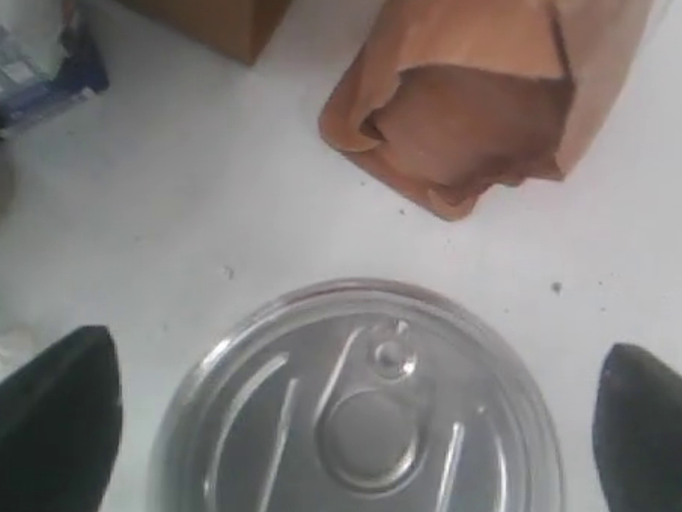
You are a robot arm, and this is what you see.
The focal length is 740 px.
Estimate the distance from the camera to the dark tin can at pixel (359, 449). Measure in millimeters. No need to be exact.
138 millimeters
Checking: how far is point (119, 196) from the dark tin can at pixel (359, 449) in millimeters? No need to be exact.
166 millimeters
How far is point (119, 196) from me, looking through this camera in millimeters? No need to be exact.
270 millimeters
